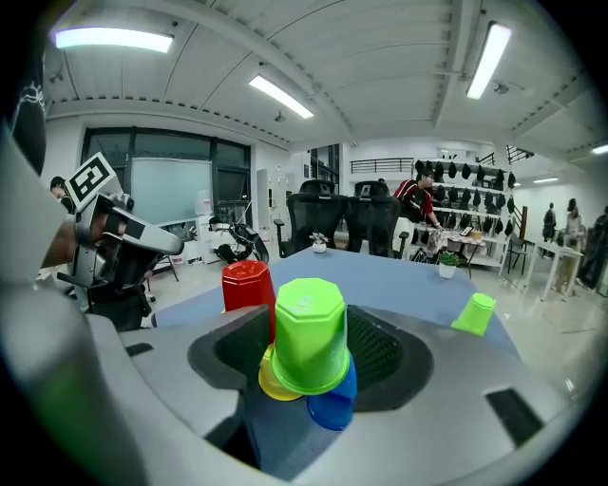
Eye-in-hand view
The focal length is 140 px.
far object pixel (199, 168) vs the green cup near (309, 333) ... pixel (199, 168)
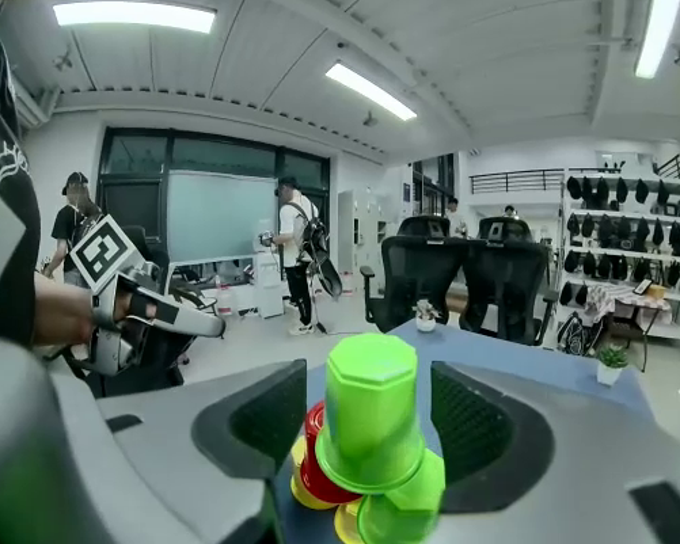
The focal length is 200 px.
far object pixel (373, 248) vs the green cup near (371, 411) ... pixel (373, 248)
